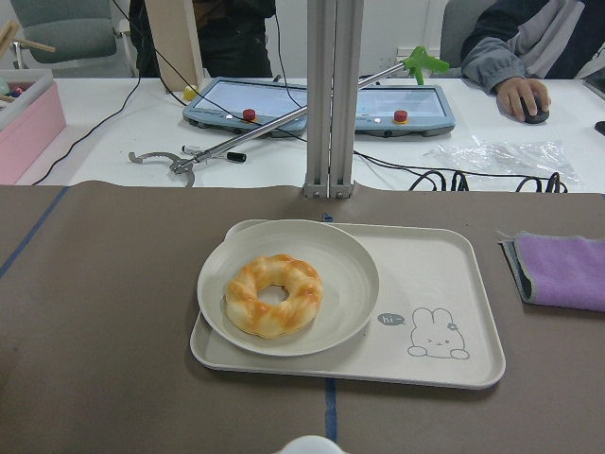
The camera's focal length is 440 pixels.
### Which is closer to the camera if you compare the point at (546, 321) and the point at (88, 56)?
the point at (546, 321)

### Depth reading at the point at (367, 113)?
~1017 millimetres

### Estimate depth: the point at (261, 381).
~420 millimetres

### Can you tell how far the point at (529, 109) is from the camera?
~1006 millimetres

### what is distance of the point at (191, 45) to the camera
~1134 millimetres

